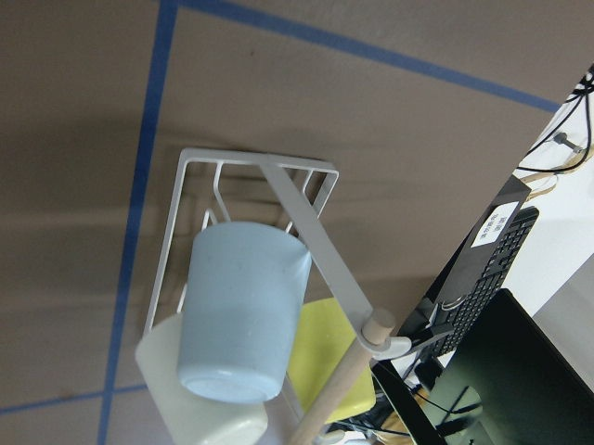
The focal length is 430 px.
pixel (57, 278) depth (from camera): 0.337 m
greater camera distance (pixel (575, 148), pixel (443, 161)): pixel (575, 148)
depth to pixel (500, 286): 0.914 m
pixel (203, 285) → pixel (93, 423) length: 0.366 m
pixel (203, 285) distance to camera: 0.240 m
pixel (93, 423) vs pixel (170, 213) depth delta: 0.158 m
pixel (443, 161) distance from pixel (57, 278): 0.361 m
